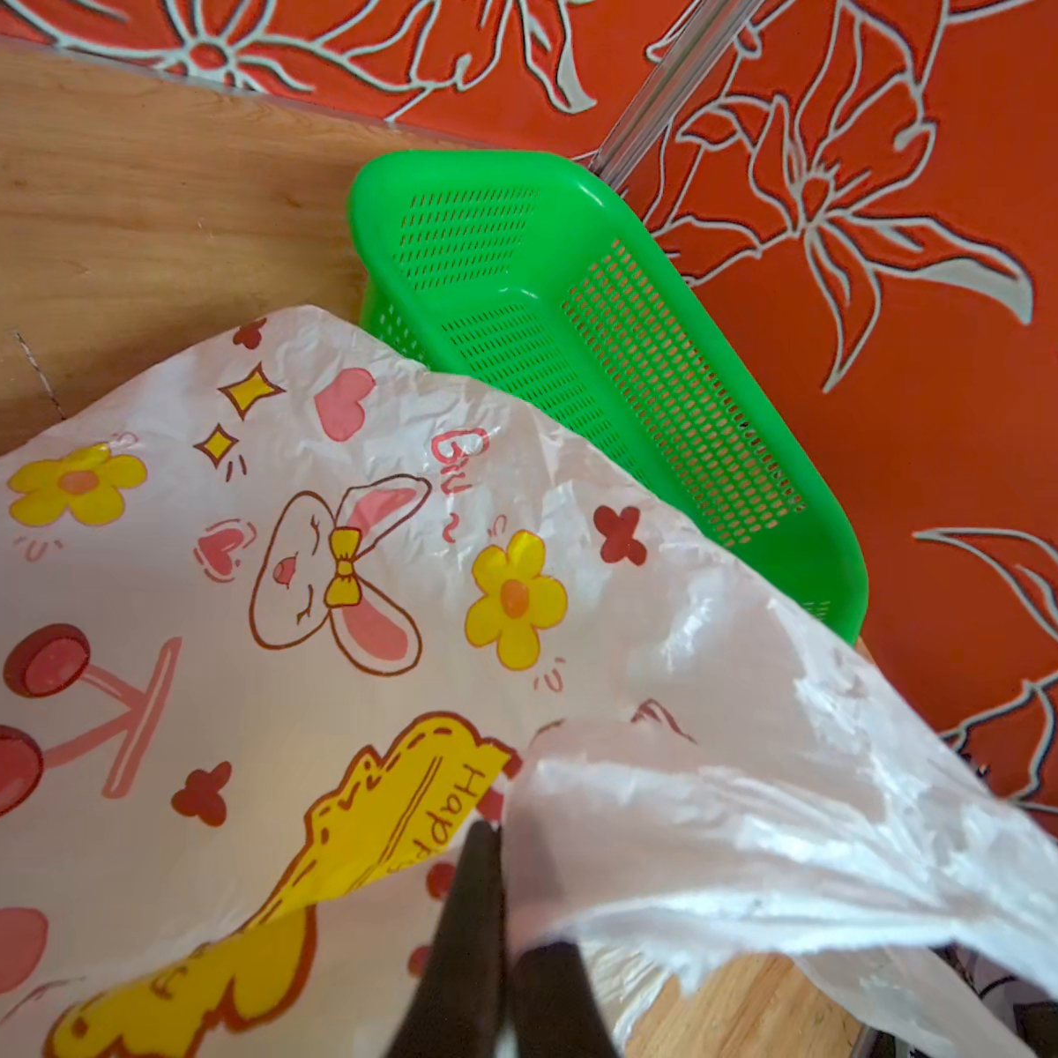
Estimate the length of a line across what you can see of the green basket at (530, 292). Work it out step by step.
Actual size ≈ 36.0 cm
Opposite edges: (360, 175), (814, 469)
Apparent size = √((814 − 360)² + (469 − 175)²) = 541 px
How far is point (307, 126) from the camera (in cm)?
44.4
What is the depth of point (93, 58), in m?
0.38
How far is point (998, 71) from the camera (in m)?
0.47
